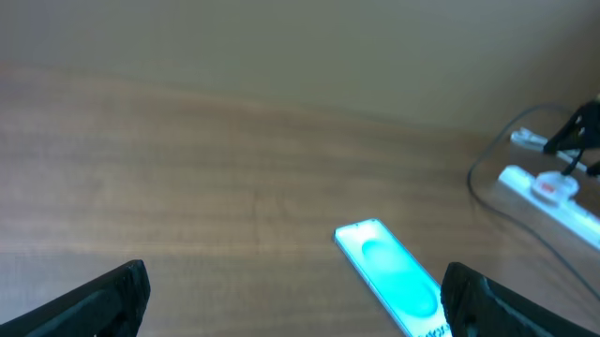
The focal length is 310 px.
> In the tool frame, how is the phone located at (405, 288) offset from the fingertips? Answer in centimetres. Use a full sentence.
Measured from the fingertips in the gripper's frame, the phone located at (405, 288) lies 10.2 cm right, 16.1 cm down and 14.3 cm forward.
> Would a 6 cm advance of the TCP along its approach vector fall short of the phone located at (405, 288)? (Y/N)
Y
